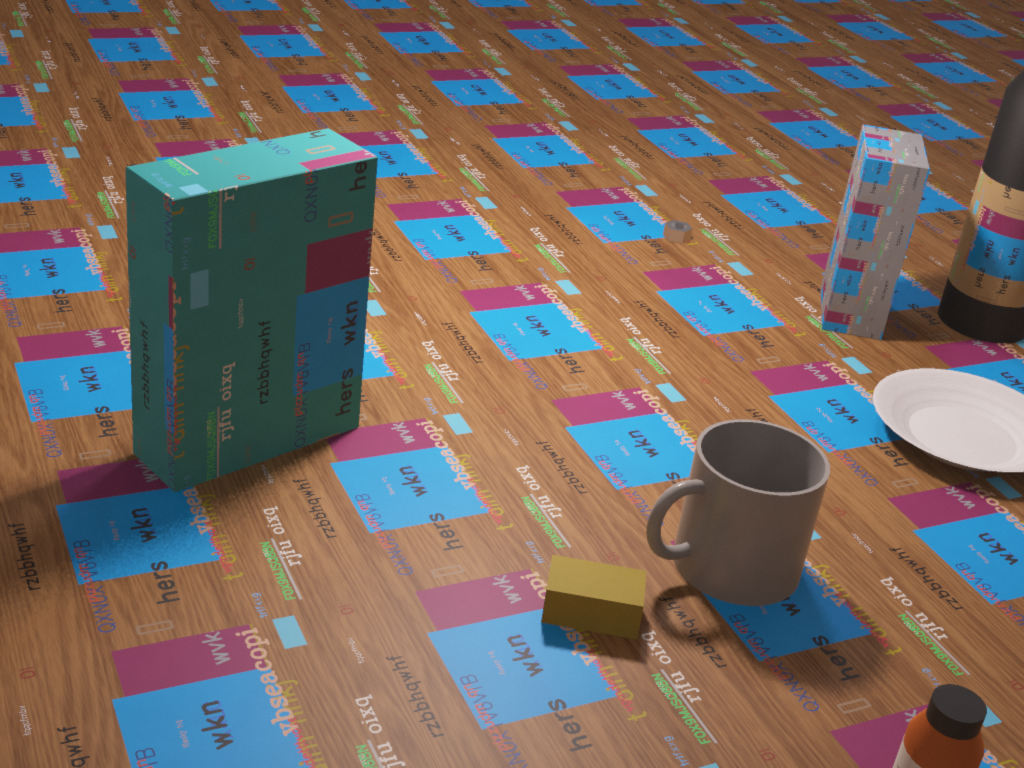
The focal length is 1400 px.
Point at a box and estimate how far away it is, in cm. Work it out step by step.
Pixel: (247, 301)
Edge pixels: (250, 143), (259, 462)
Apparent size = √((259 - 250)² + (462 - 143)²) = 319 px
Actual size ≈ 23.6 cm
Depth = focal length · actual size / apparent size = 1400 · 23.6 / 319 = 103.6 cm
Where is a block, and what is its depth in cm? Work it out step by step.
Pixel: (594, 597)
Edge pixels: (546, 588), (643, 605)
Apparent size = √((643 - 546)² + (605 - 588)²) = 98 px
Actual size ≈ 6.4 cm
Depth = focal length · actual size / apparent size = 1400 · 6.4 / 98 = 91.4 cm
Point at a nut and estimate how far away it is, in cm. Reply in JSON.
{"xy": [677, 231], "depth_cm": 146.6}
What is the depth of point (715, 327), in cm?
131.6
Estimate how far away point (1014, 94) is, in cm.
126.4
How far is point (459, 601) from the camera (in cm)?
93.3
